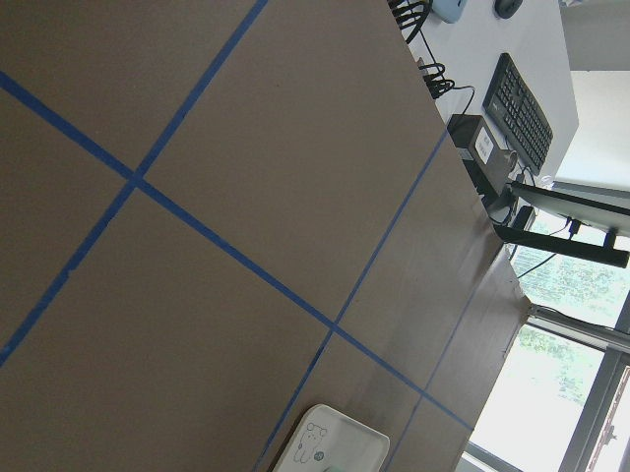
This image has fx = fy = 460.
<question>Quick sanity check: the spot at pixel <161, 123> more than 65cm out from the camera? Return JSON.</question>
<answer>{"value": false}</answer>
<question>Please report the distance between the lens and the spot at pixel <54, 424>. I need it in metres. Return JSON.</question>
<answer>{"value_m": 0.441}</answer>
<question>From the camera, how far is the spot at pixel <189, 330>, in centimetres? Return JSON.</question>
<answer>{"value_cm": 52.5}</answer>
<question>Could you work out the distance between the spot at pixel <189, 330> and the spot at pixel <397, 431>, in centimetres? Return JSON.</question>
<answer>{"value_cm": 60.2}</answer>
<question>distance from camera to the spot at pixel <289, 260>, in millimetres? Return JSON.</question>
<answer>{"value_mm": 611}</answer>
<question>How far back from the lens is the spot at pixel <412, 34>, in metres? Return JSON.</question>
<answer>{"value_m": 0.771}</answer>
